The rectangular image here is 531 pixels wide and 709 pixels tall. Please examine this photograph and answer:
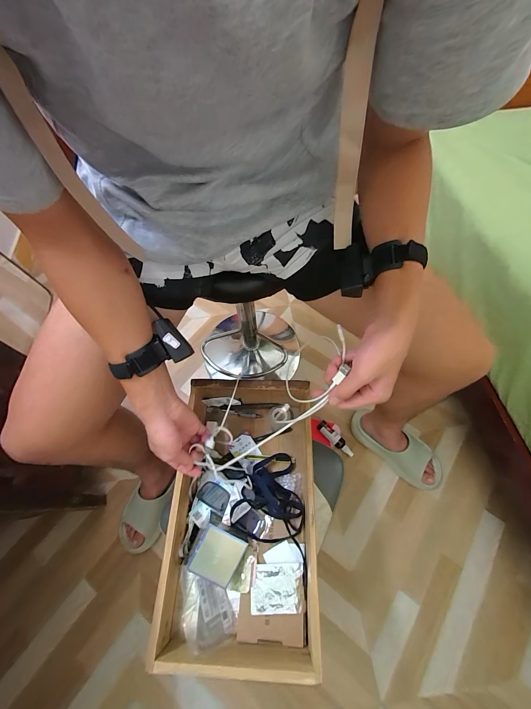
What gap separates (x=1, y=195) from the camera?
0.249 metres

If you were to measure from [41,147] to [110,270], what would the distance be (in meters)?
0.142

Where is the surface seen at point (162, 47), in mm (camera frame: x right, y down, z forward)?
(-61, -181, 166)

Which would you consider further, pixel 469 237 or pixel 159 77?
pixel 469 237

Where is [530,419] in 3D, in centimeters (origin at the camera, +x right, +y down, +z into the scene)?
(59.7, 14.7, 63.3)

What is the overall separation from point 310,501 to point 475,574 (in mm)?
690

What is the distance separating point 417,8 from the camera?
0.199 meters

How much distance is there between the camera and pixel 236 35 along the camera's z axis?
158mm

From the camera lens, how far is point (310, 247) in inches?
17.64

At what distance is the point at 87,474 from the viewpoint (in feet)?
2.807

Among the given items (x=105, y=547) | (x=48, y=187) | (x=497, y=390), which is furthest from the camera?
(x=105, y=547)

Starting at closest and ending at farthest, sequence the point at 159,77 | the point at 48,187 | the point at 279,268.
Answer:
1. the point at 159,77
2. the point at 48,187
3. the point at 279,268

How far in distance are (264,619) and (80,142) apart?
0.732 m

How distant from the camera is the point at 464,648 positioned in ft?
2.362

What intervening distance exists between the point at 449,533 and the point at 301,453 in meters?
0.600

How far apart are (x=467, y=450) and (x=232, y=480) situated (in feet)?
2.589

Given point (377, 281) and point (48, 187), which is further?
point (377, 281)

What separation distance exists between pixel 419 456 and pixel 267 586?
632 millimetres

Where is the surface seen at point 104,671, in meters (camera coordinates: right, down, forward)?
(-0.422, 0.830, 0.738)

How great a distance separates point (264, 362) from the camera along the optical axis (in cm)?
113.8

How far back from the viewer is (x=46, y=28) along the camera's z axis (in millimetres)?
172

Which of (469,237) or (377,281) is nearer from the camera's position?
(377,281)

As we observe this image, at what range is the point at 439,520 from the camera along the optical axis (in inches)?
33.90
